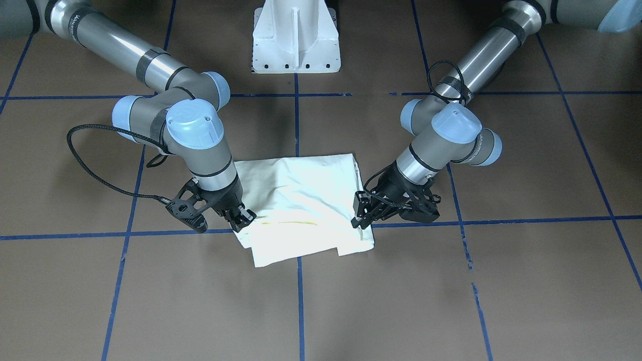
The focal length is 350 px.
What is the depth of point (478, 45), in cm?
75.9
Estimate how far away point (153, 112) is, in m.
0.551
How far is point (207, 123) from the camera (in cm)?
51.6
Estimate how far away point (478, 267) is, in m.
0.812
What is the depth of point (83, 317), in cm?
72.7
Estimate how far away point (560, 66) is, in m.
1.091
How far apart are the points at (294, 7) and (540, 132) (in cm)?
76.6
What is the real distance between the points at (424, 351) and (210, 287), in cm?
48.1
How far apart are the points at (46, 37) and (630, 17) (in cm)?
146.1
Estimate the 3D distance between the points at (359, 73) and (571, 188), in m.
0.658
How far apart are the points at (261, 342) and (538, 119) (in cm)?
96.4
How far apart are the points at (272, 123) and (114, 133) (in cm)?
41.9
